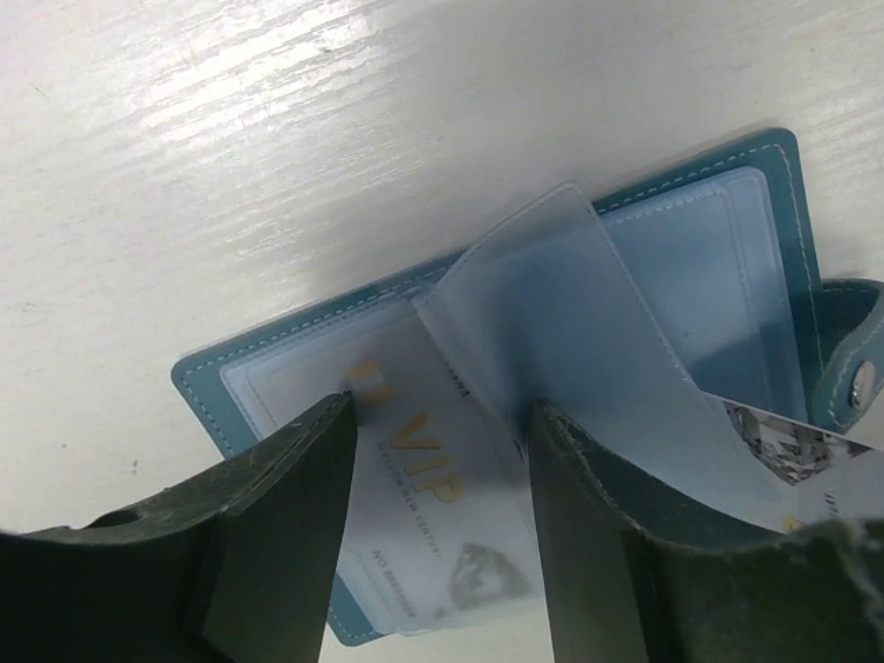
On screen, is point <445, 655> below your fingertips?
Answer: Yes.
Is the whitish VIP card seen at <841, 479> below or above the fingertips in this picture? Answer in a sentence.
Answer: In the picture, the whitish VIP card seen at <841, 479> is below the fingertips.
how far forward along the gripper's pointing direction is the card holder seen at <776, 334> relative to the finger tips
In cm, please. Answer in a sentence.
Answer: Projected onto the approach axis, the distance from the fingertips to the card holder seen at <776, 334> comes to 1.2 centimetres.
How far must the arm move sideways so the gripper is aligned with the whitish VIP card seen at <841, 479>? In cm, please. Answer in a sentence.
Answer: Compared with the fingertips, the whitish VIP card seen at <841, 479> sits off to the side by 8.4 centimetres right.
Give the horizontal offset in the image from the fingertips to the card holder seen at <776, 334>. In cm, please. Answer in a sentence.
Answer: Measured sideways from the fingers, the position of the card holder seen at <776, 334> is 8.2 centimetres right.
